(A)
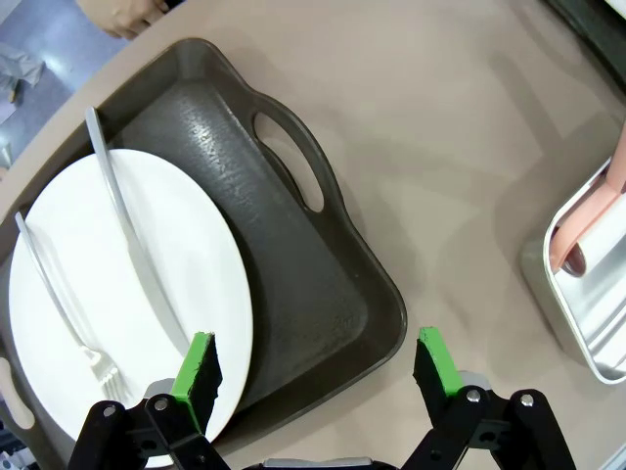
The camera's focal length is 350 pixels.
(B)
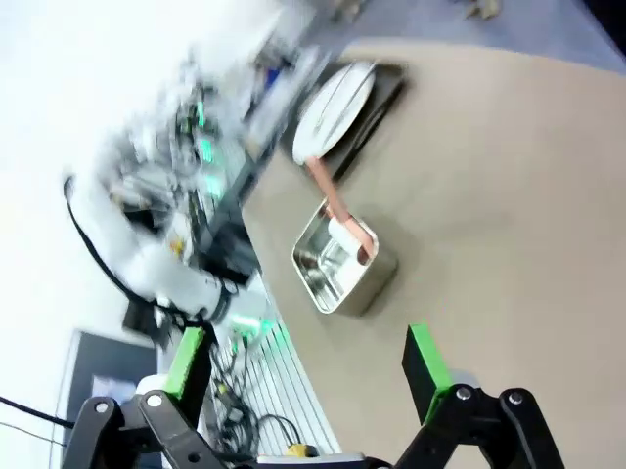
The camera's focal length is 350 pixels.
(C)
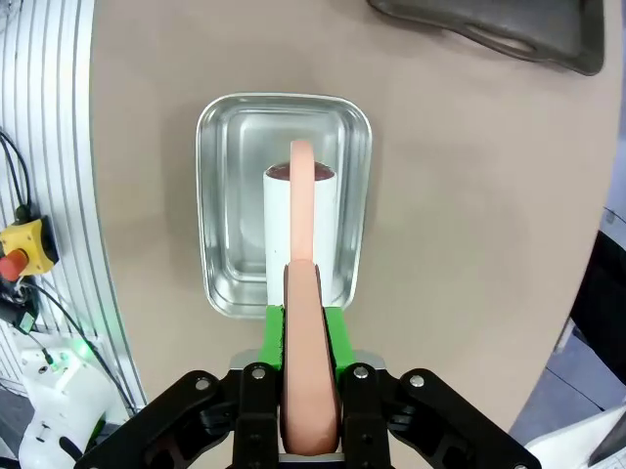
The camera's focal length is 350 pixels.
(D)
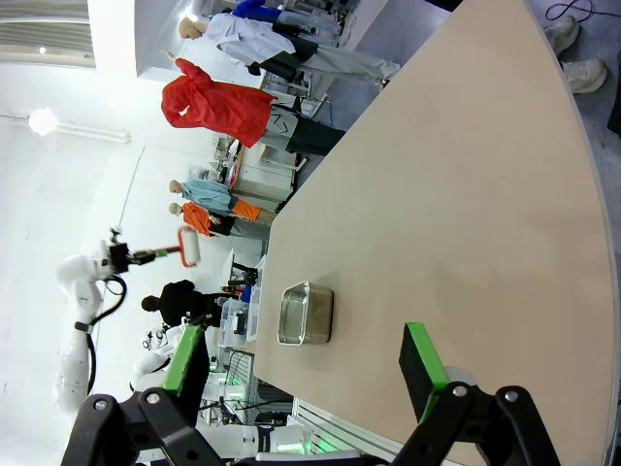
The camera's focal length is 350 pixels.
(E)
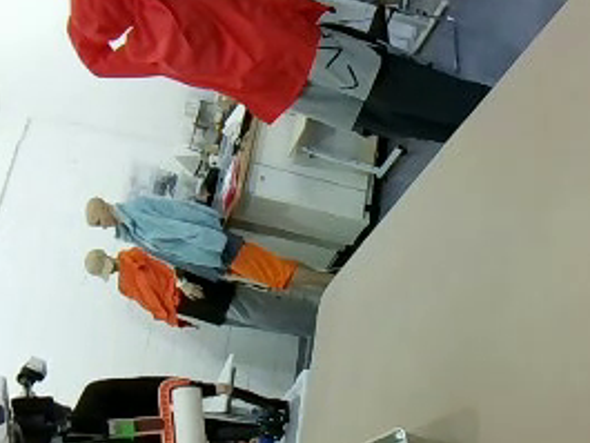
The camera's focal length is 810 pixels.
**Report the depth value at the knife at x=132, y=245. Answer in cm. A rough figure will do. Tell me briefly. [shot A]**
Somewhere near 24 cm.

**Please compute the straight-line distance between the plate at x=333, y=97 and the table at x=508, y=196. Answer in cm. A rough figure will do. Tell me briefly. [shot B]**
Close to 56 cm.

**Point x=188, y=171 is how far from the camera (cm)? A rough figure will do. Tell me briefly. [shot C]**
Approximately 30 cm.

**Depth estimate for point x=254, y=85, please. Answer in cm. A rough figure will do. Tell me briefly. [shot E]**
Around 251 cm.

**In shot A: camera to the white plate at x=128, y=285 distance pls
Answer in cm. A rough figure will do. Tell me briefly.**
24 cm from the camera.

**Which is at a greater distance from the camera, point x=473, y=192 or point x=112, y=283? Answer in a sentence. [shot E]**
Point x=112, y=283 is deeper.

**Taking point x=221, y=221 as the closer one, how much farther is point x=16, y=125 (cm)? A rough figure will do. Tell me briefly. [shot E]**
by 93 cm

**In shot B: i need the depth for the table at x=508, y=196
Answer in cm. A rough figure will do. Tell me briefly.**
About 37 cm.

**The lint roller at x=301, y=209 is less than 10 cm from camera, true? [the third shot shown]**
no

